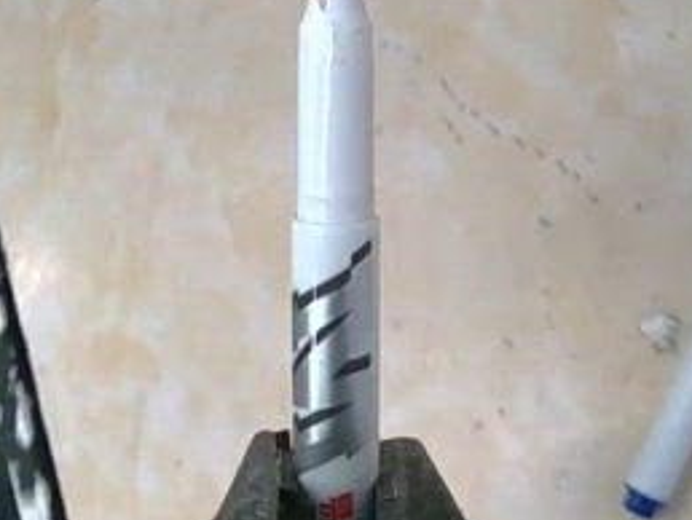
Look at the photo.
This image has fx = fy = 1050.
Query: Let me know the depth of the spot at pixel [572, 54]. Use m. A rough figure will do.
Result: about 0.24 m
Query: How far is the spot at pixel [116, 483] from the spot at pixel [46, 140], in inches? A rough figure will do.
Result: about 4 in
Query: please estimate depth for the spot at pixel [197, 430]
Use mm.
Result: about 270 mm
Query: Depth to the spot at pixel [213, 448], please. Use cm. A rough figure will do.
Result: about 27 cm
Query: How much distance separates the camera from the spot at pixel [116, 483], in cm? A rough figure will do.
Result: about 28 cm
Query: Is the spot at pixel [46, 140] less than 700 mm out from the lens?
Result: yes
